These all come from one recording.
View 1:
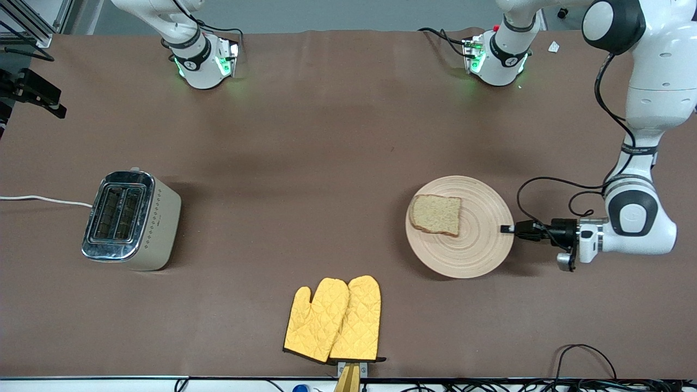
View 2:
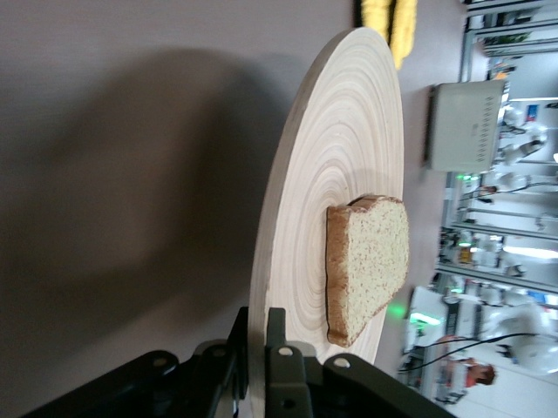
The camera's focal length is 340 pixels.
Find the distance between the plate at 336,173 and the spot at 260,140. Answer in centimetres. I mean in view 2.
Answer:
approx. 6.8 cm
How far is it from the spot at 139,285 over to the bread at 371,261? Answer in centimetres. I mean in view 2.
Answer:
approx. 18.3 cm
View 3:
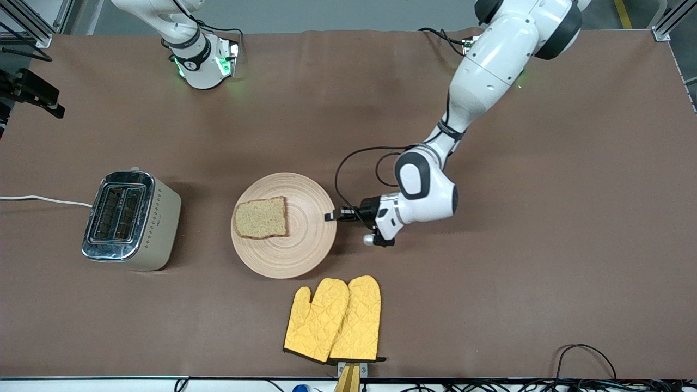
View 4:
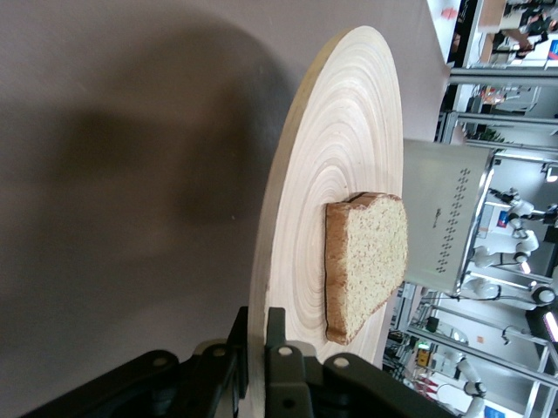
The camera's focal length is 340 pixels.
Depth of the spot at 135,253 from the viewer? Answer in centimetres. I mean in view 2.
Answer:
approx. 18.7 cm
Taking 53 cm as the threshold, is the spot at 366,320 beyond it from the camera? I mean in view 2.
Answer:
nope
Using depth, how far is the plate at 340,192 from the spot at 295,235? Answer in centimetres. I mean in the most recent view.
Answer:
approx. 6.8 cm
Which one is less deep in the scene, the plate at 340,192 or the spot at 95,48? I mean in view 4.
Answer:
the spot at 95,48
